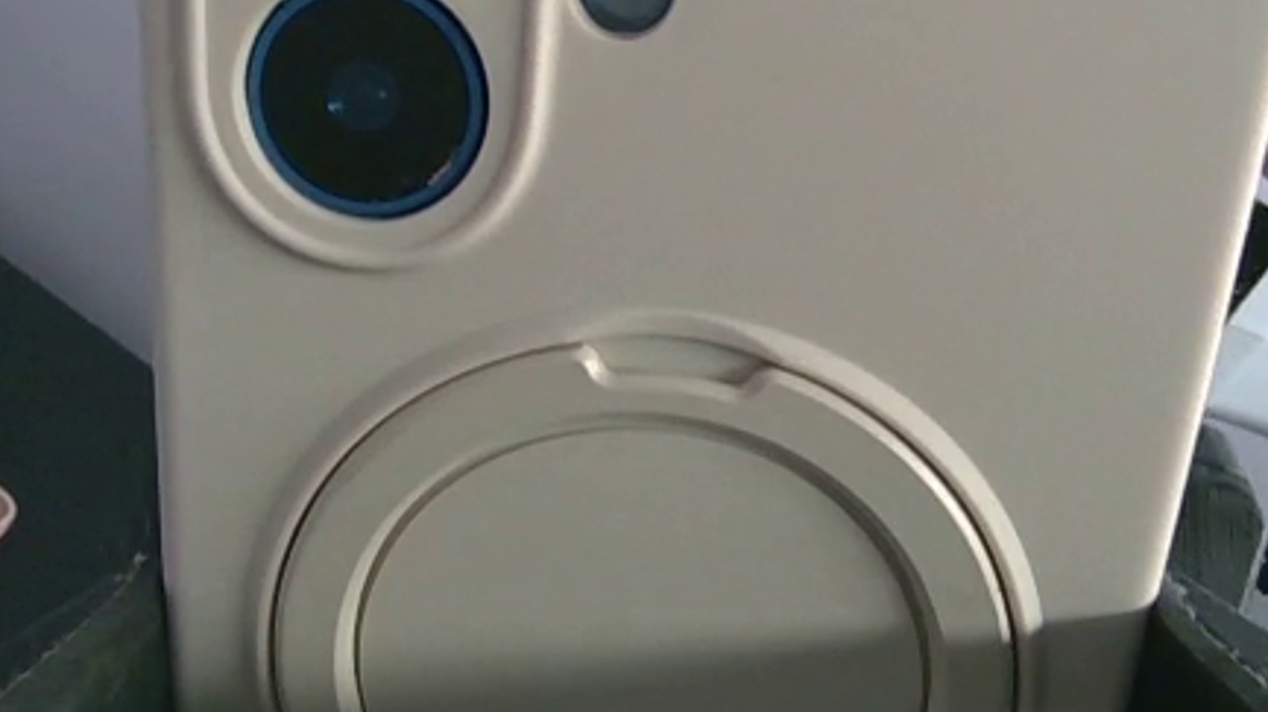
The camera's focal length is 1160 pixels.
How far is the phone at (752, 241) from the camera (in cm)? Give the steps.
Actual size ≈ 7.0 cm
Opposite edges: (159, 241), (1237, 241)
Size in pixels = 1237 - 159 = 1078 px
Depth = focal length · actual size / size in pixels = 1160 · 7.0 / 1078 = 7.5 cm
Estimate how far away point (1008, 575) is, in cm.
7.8
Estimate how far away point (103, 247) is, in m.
0.75
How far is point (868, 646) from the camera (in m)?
0.08
